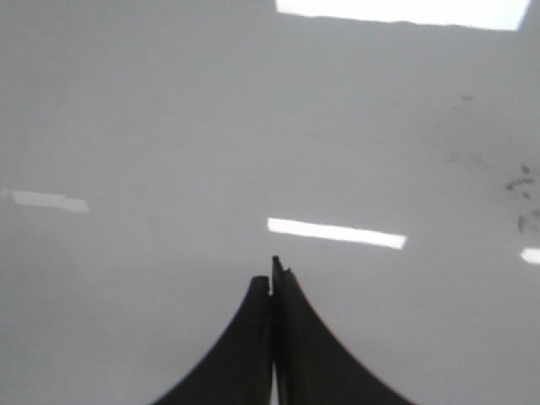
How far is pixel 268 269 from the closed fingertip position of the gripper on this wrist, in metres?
0.23

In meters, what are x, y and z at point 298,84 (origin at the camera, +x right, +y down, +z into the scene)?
(0.028, -0.098, 0.376)

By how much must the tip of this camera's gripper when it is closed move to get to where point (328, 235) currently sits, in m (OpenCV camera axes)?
(0.048, 0.004, 0.230)

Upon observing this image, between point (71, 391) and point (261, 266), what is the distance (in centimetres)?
18.7

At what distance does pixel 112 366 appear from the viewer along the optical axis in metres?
0.34

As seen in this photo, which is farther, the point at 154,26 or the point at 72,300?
the point at 154,26

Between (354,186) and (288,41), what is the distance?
14.7 cm

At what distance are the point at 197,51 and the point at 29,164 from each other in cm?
18.8

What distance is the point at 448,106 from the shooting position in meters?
0.36

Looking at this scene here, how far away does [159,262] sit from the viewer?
13.97 inches

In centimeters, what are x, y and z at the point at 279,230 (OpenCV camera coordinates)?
(1.0, 3.2, 35.1)

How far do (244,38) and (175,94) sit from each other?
0.271 feet

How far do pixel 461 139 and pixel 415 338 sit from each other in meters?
0.17

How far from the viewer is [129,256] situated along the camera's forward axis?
0.36m

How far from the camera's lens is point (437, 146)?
1.168ft

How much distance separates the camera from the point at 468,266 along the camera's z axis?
0.33m

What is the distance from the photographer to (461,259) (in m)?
0.33

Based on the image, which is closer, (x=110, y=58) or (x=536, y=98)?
(x=536, y=98)

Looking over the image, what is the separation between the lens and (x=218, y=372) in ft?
0.23

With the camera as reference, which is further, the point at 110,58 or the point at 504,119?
the point at 110,58

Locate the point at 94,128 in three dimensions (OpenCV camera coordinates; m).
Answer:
(-0.160, -0.059, 0.387)

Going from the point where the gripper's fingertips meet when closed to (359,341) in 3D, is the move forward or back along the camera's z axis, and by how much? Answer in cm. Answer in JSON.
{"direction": "forward", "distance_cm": 20.9}

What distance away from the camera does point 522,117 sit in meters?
0.36

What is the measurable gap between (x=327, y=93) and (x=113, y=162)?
203 millimetres

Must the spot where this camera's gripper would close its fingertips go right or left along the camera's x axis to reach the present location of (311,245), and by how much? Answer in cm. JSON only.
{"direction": "right", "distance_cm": 3.4}
